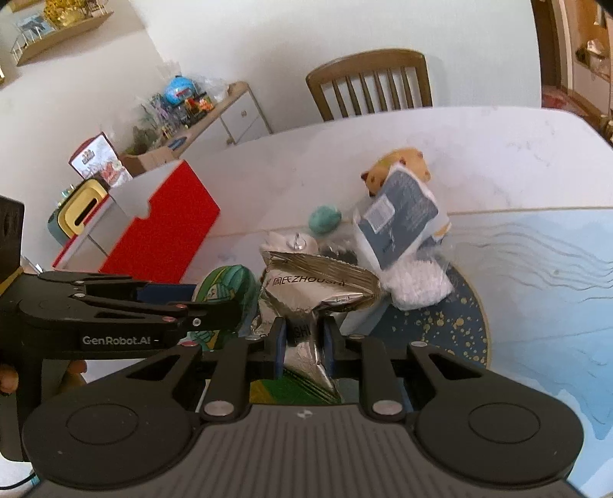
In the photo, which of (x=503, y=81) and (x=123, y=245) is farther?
(x=503, y=81)

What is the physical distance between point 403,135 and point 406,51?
63.0 cm

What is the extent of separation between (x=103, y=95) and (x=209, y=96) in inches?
17.84

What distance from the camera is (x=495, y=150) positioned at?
0.313 m

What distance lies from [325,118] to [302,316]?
1.072 metres

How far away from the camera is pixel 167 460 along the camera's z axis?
0.123ft

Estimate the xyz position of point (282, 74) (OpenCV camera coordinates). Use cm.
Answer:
(-9.1, -77.3, 104.6)

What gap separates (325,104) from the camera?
0.995 metres

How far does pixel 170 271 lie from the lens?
0.360 m

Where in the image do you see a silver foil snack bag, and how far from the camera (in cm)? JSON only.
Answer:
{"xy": [314, 291], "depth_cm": 14.5}

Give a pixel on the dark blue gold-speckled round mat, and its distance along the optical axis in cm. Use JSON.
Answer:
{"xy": [456, 325], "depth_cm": 20.4}

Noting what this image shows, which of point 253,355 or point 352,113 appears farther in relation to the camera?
point 352,113

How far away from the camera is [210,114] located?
0.959 meters

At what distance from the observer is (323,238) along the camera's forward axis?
0.323 metres

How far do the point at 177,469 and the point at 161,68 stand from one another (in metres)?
1.506

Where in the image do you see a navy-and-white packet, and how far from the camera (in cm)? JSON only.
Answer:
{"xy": [398, 218], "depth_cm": 23.7}

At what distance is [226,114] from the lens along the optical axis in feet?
3.161

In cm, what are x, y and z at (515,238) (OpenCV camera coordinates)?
(20.8, -1.7, 22.6)

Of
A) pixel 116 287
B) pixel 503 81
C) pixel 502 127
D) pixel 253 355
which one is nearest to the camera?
pixel 253 355

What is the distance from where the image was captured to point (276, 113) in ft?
3.953
